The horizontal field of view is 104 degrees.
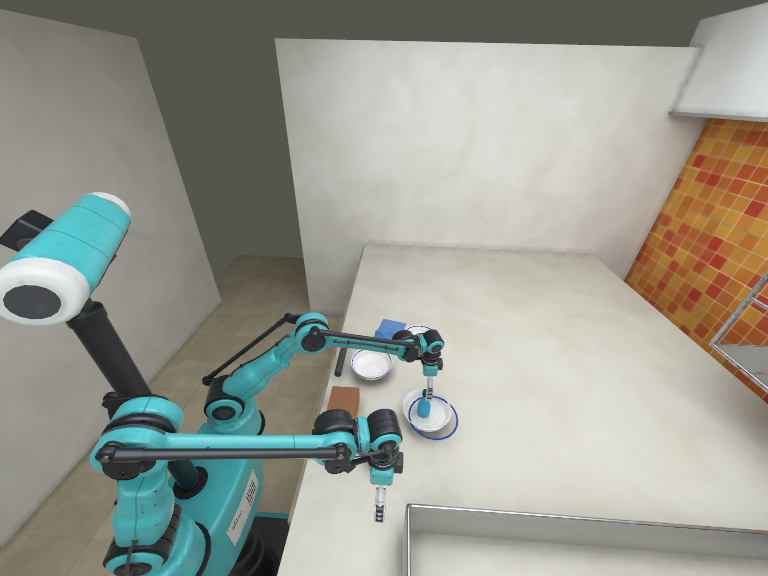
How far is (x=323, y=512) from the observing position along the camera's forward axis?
100.3cm

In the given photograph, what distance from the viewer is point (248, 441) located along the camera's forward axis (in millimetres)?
528

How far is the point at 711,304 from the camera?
2.06 meters

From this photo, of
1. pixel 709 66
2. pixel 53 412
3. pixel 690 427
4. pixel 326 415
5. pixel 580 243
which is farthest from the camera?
pixel 580 243

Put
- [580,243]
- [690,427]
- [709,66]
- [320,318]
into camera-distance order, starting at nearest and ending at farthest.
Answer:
1. [320,318]
2. [690,427]
3. [709,66]
4. [580,243]

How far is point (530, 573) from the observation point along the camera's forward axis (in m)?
0.89

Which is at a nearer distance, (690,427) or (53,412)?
(690,427)

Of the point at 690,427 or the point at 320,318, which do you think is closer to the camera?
the point at 320,318

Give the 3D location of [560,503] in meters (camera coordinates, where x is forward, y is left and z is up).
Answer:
(1.042, -0.606, -0.740)

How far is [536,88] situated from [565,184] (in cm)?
75.8

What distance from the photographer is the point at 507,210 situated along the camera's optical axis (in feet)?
8.46

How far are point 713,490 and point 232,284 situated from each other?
411.3 centimetres

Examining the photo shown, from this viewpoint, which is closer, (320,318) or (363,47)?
(320,318)

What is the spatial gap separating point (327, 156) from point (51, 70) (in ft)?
5.20

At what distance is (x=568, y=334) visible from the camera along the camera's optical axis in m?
1.79

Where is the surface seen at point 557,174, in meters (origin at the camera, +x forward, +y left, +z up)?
(2.402, -1.373, 0.898)

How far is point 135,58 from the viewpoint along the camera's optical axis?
2.19 metres

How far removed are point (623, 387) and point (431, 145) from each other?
1973mm

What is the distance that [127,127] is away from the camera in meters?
2.16

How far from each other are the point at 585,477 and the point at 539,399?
0.34 metres

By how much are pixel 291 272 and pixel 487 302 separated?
2773mm

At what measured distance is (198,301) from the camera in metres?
3.04

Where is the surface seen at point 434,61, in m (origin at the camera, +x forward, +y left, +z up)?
(2.064, -0.343, 1.540)
